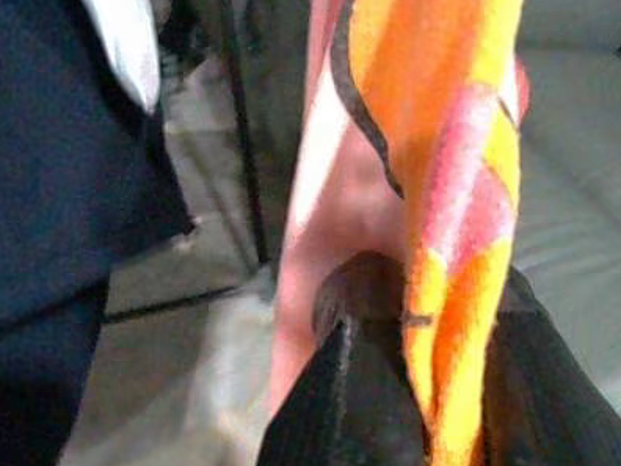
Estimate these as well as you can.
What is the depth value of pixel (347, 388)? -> 0.06 metres
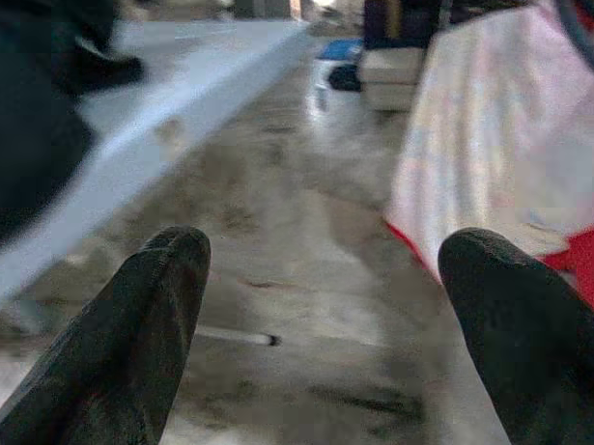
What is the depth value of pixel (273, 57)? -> 0.51 metres
